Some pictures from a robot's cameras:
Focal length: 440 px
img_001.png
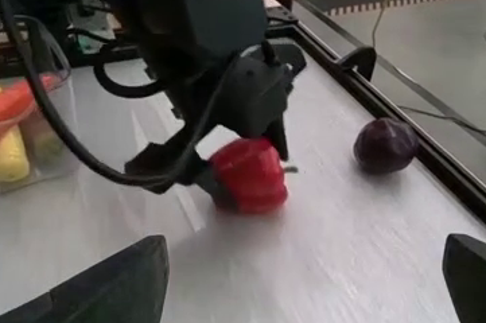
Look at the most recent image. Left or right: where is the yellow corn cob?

Left

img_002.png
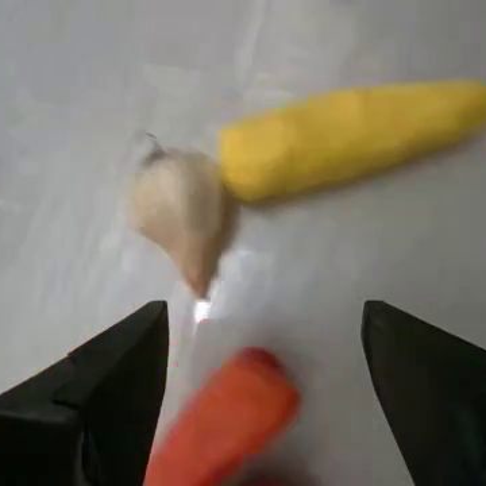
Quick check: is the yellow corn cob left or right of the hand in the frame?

Right

